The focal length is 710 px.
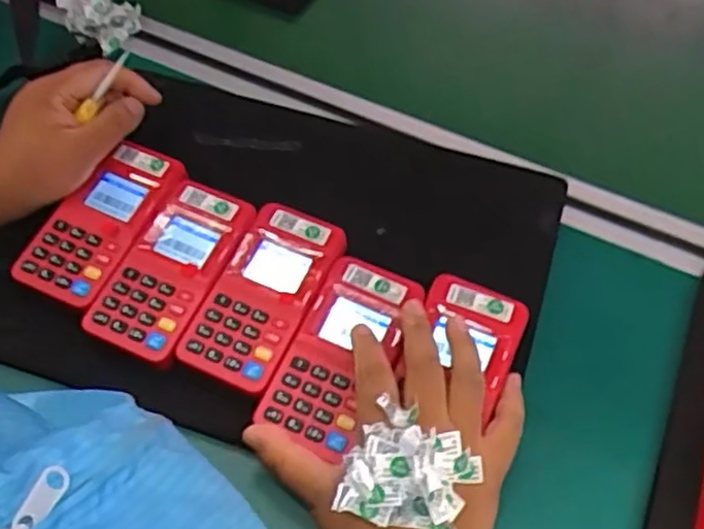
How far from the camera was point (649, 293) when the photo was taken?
1.520ft

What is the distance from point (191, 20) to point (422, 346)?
17.47 inches

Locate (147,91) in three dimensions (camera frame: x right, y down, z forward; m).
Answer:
(-0.140, -0.119, 0.484)

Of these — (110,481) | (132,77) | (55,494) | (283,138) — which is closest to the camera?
(55,494)

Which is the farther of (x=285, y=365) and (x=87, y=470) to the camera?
(x=285, y=365)

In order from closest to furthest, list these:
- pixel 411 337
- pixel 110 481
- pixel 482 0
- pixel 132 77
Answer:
1. pixel 110 481
2. pixel 411 337
3. pixel 132 77
4. pixel 482 0

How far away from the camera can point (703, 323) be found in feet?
1.451

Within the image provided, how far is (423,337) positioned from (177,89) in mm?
296

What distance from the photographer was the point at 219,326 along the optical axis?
0.425m

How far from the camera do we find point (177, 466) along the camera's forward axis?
0.296 metres

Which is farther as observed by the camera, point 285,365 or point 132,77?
point 132,77

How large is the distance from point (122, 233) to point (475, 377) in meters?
0.243

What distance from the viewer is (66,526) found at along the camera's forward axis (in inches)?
9.68

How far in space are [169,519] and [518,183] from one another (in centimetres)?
34.0

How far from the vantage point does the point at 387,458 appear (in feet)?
1.104

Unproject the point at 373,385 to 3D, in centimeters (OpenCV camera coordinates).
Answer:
(1.2, 6.5, 38.0)

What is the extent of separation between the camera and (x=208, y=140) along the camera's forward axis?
1.694ft

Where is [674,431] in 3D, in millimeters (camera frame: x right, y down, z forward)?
(188, 98, 413)

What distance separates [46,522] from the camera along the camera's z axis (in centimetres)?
24.0

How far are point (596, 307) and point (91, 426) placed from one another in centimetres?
31.9

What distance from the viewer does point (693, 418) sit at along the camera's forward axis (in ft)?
1.354

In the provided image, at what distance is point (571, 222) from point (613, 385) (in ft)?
0.390
